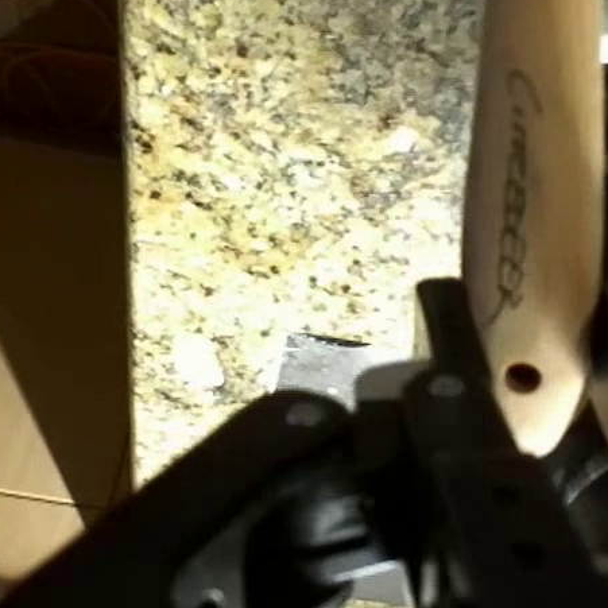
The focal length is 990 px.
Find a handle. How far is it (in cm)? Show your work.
Pixel: (535, 162)
Edge pixels: (475, 105), (603, 112)
Span in the image = √((603 − 475)² + (112 − 105)²) = 128 px
True span ≈ 2.1 cm
Distance from the camera = focal length × true span ÷ span in the image = 990 × 2.1 ÷ 128 = 16.2 cm
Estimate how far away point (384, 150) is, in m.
0.476
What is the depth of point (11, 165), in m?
1.638
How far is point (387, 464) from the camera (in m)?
0.120
